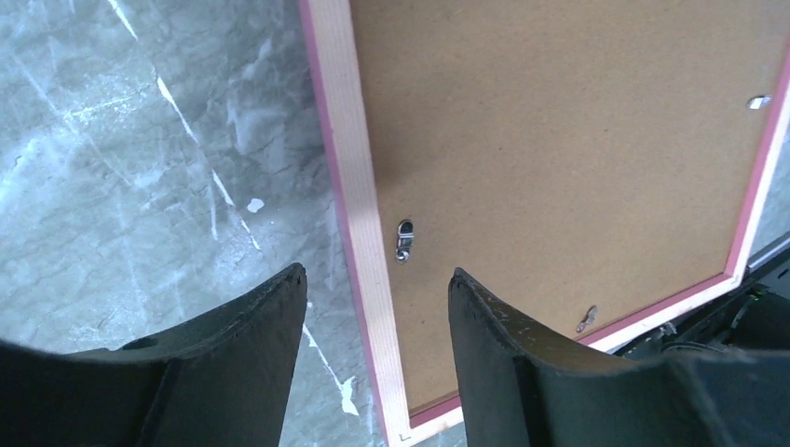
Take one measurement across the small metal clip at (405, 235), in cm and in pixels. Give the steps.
Actual span: about 2.4 cm
Edges: (403, 263), (407, 219)
Span in pixels = sqrt((407 - 403)^2 + (263 - 219)^2) = 44 px
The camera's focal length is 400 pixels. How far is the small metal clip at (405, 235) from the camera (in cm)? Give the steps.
Distance from the camera = focal length * actual span / span in pixels = 400 * 2.4 / 44 = 21.8 cm
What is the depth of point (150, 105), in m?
0.15
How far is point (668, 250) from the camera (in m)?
0.30
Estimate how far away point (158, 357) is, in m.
0.06
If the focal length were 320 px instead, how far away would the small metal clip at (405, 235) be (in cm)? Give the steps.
Distance from the camera = focal length * actual span / span in pixels = 320 * 2.4 / 44 = 17.5 cm
